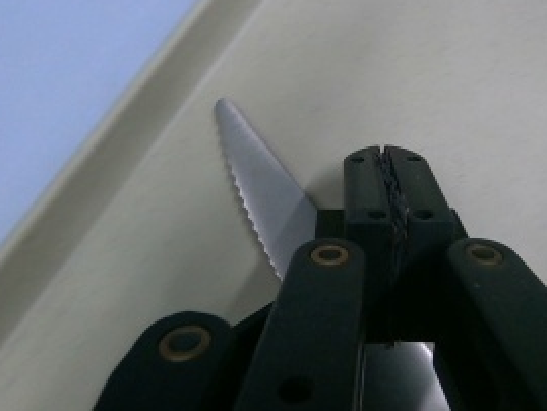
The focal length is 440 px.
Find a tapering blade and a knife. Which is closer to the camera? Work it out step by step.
Tapering blade: at (277, 206), depth ≈ 10.8 cm
Knife: at (401, 379), depth ≈ 8.7 cm
Compare the depths: 8.7 < 10.8
Closer: knife
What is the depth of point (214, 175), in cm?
11.4
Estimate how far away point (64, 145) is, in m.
0.12
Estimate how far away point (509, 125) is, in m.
0.12
